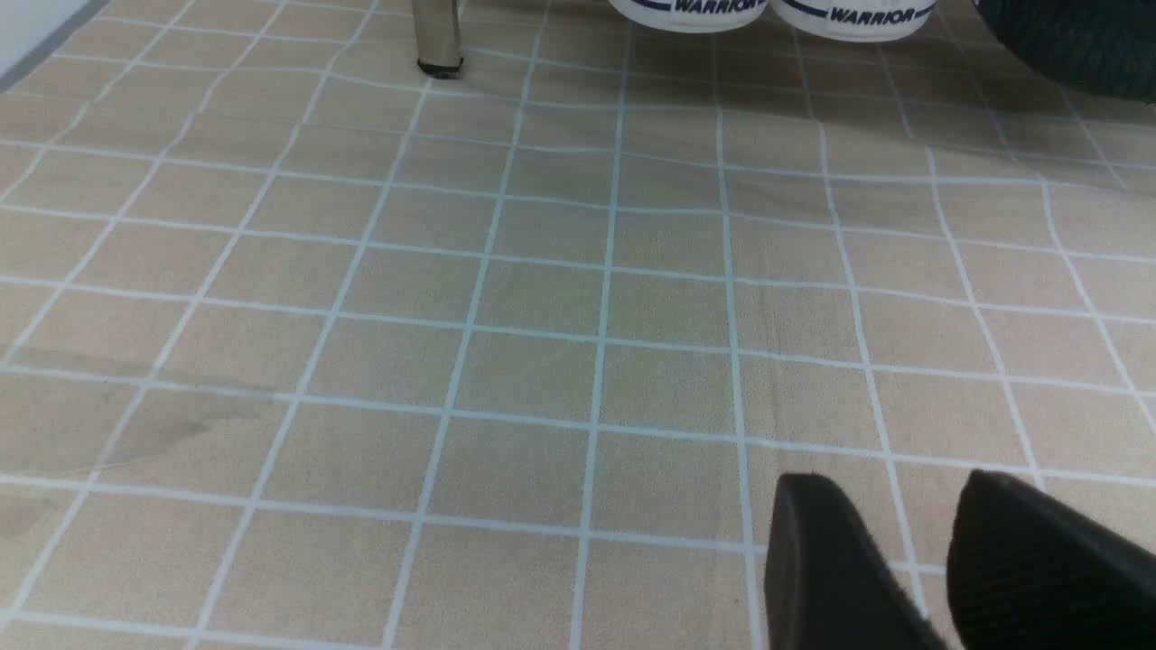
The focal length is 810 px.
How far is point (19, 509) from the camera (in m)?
0.22
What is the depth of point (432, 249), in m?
0.31
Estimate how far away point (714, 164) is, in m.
0.37
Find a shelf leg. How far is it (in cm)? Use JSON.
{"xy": [438, 37], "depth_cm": 39.9}
